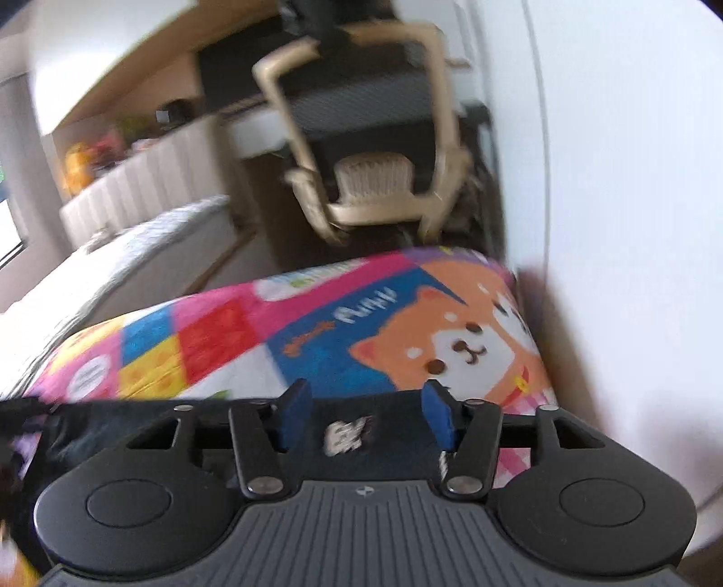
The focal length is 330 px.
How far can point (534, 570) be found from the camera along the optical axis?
0.033 m

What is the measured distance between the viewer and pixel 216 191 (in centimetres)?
115.7

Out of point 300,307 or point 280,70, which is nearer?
point 300,307

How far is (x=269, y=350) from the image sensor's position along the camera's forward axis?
29.9 cm

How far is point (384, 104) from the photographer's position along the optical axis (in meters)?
0.717

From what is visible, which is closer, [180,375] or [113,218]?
[180,375]

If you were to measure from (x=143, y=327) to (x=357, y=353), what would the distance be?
300 millimetres

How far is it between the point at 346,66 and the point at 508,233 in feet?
1.788

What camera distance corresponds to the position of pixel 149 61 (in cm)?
112.5

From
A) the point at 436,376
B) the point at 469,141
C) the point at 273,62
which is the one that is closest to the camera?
the point at 436,376

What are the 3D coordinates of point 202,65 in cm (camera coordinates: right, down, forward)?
(-80.3, -119.3, 121.0)

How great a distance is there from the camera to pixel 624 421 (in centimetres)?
17.8

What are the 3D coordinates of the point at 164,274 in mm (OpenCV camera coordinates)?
(-588, -92, 867)

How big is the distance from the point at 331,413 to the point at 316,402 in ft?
0.054

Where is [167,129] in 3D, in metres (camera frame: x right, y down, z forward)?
(-1.111, -0.997, 1.475)

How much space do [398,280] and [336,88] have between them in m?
0.621

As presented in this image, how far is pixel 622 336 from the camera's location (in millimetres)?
193

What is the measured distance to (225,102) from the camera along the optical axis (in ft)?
4.300

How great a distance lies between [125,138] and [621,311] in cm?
216.9

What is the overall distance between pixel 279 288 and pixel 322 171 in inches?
24.34

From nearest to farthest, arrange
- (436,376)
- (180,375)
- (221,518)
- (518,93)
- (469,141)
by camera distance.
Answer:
(221,518) < (436,376) < (180,375) < (518,93) < (469,141)

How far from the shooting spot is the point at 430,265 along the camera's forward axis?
0.369 meters

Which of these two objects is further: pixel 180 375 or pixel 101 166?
pixel 101 166
